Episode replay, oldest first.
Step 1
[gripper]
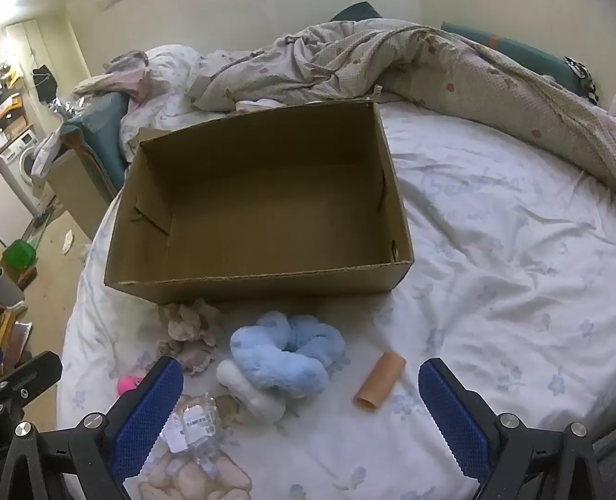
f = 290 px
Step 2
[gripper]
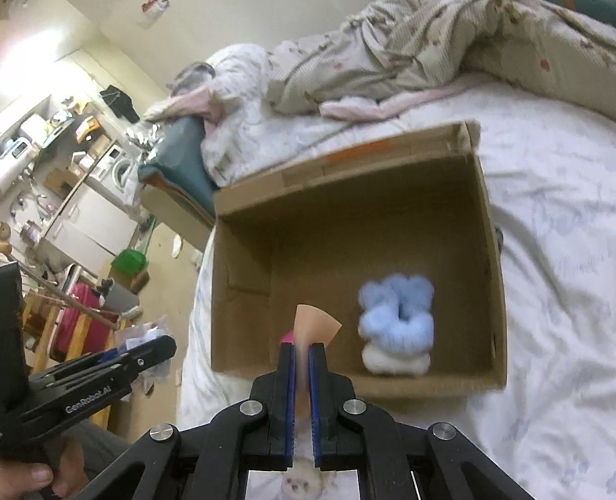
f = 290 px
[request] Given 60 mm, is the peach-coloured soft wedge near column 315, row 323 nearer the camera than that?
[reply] no
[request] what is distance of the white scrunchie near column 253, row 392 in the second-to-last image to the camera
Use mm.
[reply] around 181 mm
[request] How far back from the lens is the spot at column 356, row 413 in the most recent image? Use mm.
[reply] around 69 mm
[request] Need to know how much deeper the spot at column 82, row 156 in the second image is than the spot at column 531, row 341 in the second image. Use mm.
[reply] around 1823 mm
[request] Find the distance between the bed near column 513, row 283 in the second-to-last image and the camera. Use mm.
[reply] around 249 mm
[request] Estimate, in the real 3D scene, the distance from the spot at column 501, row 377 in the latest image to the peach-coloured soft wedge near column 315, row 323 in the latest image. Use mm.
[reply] around 146 mm
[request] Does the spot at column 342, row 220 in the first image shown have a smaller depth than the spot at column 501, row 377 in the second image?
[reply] no
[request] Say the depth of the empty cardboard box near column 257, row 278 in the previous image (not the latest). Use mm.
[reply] around 214 mm
